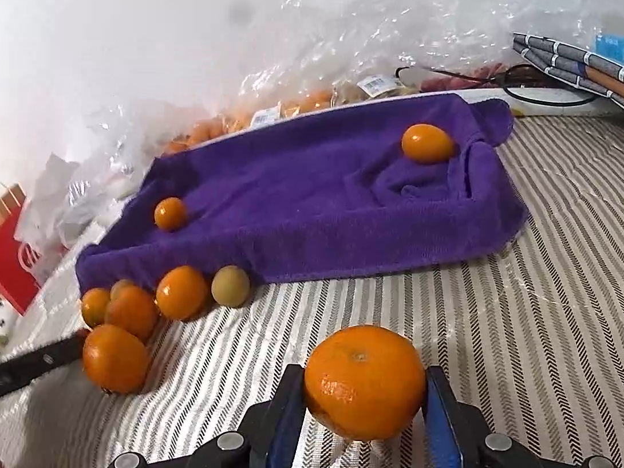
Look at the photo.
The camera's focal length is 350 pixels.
Question: From the orange at (364, 385), in which camera directions and by how much does the purple towel at (311, 196) lie? Left/right, up/down, forward/back please. A rough figure will do.
Answer: 42 mm to the left, 99 mm up, 170 mm forward

Question: is a 20 mm opening between the fingers wide enough for the orange at (364, 385)?
Answer: nope

